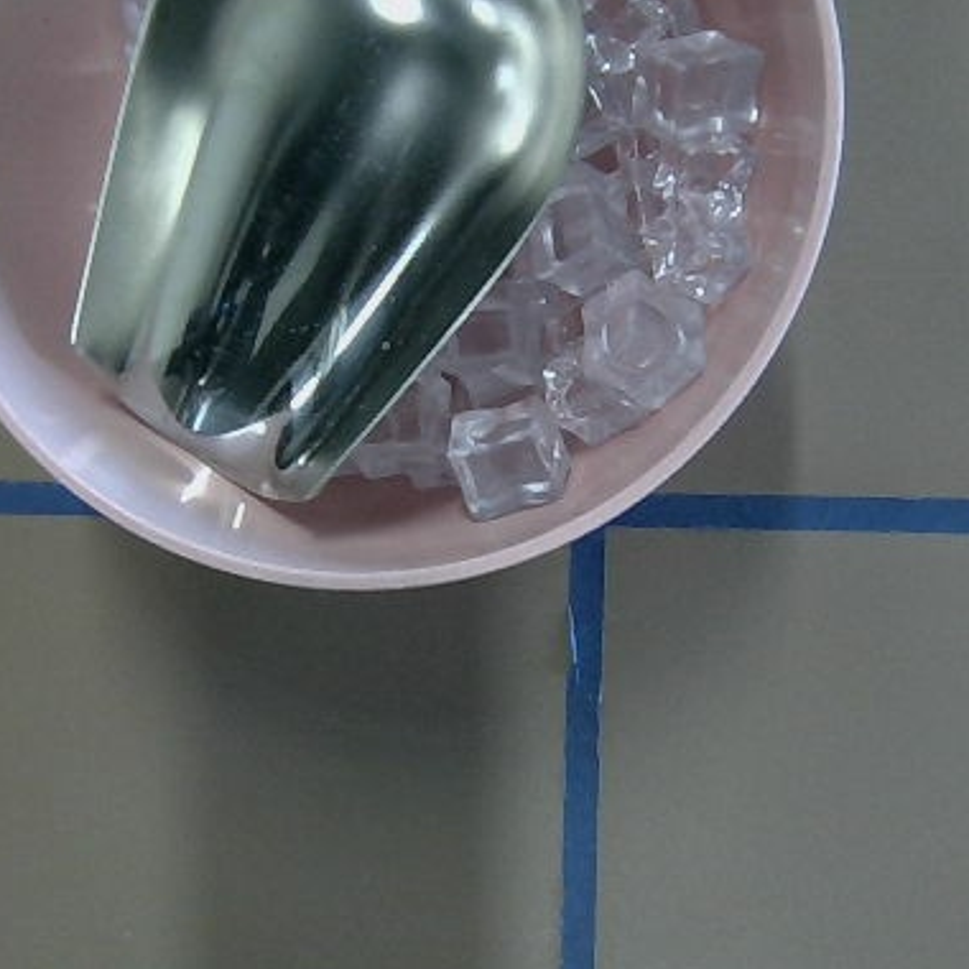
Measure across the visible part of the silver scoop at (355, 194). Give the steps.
Physical size ~ 9.5 cm
Edge pixels: (118, 137), (525, 235)
Size in the image = sqrt((525 - 118)**2 + (235 - 137)**2) = 419 px
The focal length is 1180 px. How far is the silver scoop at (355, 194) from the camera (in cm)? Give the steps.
Depth = focal length * physical size / size in the image = 1180 * 9.5 / 419 = 26.8 cm
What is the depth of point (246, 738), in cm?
34.4
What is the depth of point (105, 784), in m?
0.347
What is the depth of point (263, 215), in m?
0.265
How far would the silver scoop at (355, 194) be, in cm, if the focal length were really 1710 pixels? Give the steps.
Depth = focal length * physical size / size in the image = 1710 * 9.5 / 419 = 38.8 cm
